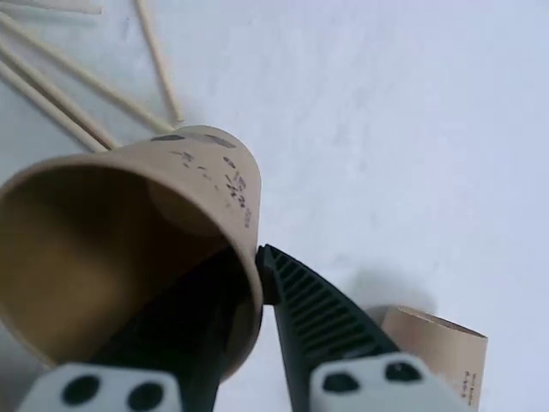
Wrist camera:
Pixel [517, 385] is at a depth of 251 millimetres.
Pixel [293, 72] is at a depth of 218 millimetres.
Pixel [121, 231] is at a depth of 157 millimetres.
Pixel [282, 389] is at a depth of 239 millimetres.
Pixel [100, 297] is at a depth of 139 millimetres.
